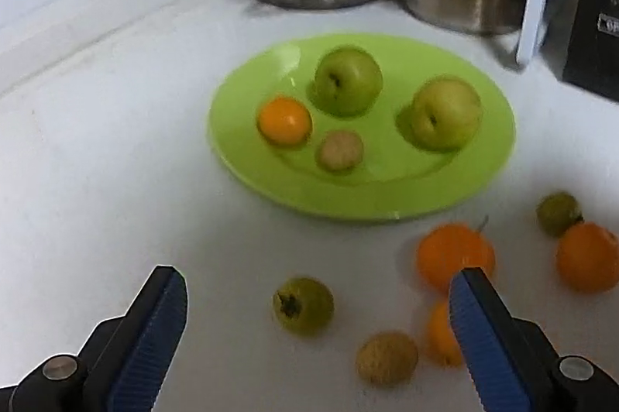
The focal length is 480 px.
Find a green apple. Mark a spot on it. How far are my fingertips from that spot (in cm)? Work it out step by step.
Where the fingertips would meet: at (317, 275), depth: about 13.1 cm
Green apple: at (346, 85), depth: about 33.3 cm
Forward = object depth - fingertip depth = 33.3 - 13.1 = 20.2 cm
Right of the fingertips: about 2.0 cm
Down from the fingertips: about -8.1 cm
Total distance = sqrt(forward^2 + right^2 + down^2) = sqrt(20.2^2 + 2.0^2 + (-8.1)^2) = 21.9 cm
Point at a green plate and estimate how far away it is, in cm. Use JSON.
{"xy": [402, 180], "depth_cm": 29.9}
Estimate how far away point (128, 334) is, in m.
0.083
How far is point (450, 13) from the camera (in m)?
0.465
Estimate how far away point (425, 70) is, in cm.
39.6
